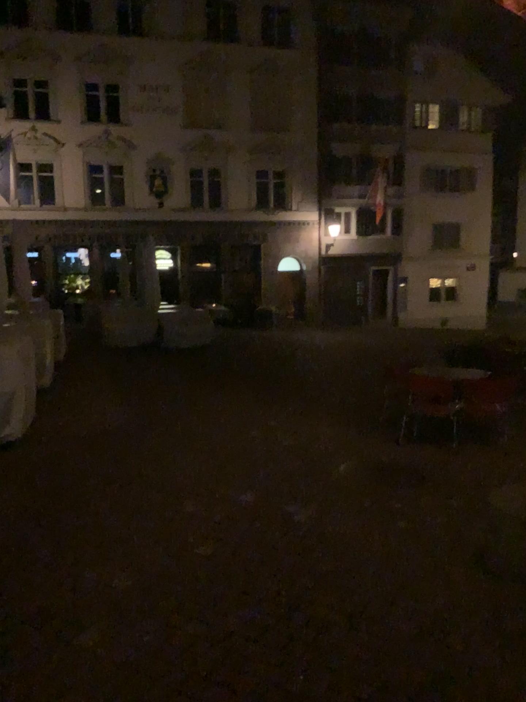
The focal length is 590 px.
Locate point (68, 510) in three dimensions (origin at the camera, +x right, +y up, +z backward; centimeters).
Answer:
(-127, -110, -385)

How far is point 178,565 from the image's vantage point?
3182 mm

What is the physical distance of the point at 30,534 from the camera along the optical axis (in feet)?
11.4

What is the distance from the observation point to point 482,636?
8.77ft

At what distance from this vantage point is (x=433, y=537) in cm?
372

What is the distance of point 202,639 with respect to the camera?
2.53m

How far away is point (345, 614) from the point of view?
110 inches

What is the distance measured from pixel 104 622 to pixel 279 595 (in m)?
0.85

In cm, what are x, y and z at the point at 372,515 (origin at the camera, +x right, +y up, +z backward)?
(76, -119, -403)

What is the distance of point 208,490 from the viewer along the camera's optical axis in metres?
4.33

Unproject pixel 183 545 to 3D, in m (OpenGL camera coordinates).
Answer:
(-0.46, -1.18, -3.42)

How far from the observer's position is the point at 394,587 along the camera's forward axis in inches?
121

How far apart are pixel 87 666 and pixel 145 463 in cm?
256

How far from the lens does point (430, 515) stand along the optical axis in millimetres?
4066
